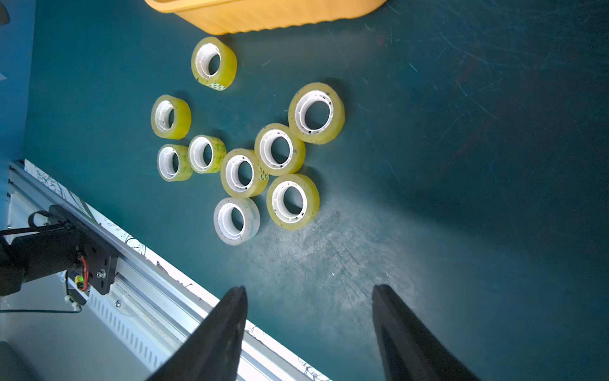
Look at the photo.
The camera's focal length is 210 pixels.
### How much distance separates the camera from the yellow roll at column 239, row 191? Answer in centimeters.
21.9

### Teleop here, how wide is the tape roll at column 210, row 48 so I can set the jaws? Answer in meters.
0.053

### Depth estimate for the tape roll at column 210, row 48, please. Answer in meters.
0.234

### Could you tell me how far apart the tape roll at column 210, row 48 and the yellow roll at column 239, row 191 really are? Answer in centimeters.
15.1

